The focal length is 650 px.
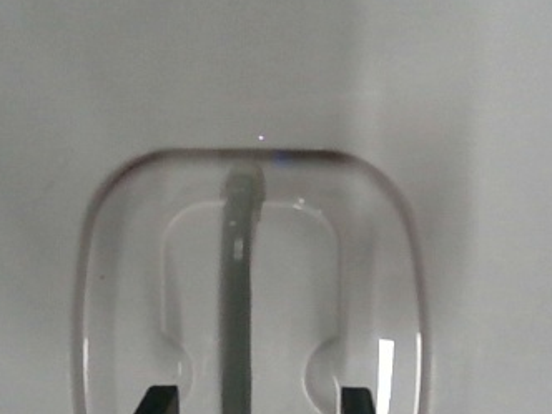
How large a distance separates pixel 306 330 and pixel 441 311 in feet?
0.132

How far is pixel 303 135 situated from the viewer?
0.601ft

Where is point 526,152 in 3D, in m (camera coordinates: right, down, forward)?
(0.071, -0.016, 0.180)

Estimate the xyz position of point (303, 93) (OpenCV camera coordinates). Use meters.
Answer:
(0.008, -0.032, 0.181)

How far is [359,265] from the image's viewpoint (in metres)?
0.189

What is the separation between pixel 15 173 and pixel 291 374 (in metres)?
0.101

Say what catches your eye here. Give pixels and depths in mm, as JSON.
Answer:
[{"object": "thin grey handle", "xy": [240, 296], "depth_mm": 191}]

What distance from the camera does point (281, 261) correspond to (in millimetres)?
190

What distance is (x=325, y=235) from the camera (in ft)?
0.619

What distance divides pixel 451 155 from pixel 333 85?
0.039m

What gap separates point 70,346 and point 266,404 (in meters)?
0.062

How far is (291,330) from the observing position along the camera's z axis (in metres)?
0.193

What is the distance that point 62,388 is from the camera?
19.9 cm

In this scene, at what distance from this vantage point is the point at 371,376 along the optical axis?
0.634ft

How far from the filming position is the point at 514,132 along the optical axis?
0.179 meters
